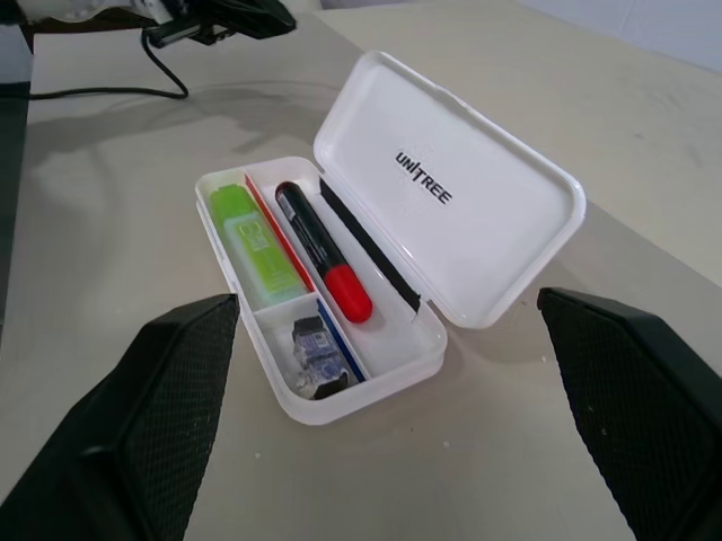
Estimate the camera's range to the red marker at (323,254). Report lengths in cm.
approximately 26.3 centimeters

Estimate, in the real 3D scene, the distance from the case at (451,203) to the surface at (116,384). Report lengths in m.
approximately 0.198 meters

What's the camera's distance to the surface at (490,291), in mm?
approximately 210 millimeters

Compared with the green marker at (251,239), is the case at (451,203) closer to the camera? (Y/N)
Y

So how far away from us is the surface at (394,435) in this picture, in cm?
approximately 20.4 centimeters

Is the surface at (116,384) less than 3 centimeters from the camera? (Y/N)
N

